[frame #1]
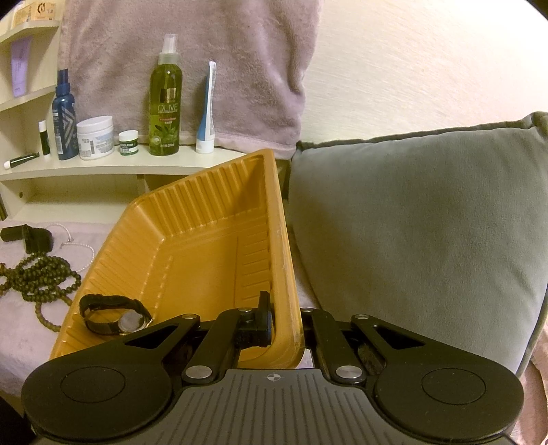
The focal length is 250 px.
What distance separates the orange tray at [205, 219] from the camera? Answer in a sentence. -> The estimated depth of the orange tray at [205, 219] from the camera is 30.3 cm.
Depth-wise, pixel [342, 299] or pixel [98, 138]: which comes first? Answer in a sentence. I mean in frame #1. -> Of pixel [342, 299] and pixel [98, 138], the shallower in depth is pixel [342, 299].
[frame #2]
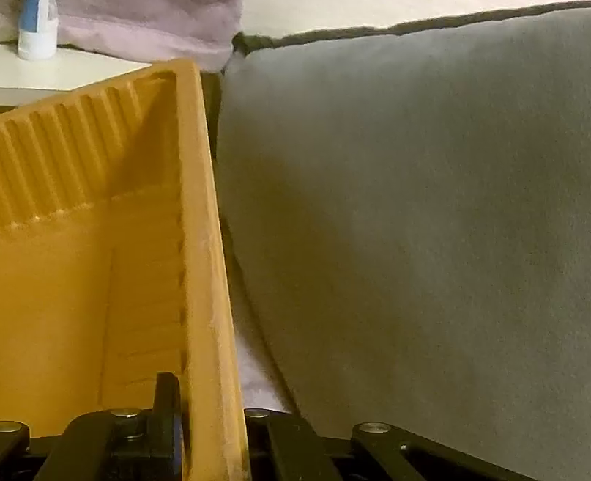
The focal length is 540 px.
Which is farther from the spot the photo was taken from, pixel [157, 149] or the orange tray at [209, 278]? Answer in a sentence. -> Between pixel [157, 149] and the orange tray at [209, 278], the one lying at greater depth is pixel [157, 149].
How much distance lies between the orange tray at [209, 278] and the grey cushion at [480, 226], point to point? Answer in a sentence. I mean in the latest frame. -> In the real scene, the orange tray at [209, 278] and the grey cushion at [480, 226] are separated by 12.4 cm, point to point.
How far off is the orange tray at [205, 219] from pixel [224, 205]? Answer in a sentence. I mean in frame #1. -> The distance of pixel [224, 205] from the orange tray at [205, 219] is about 2.8 cm.
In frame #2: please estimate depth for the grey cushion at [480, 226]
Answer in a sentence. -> The z-distance from the camera to the grey cushion at [480, 226] is 20.9 cm.
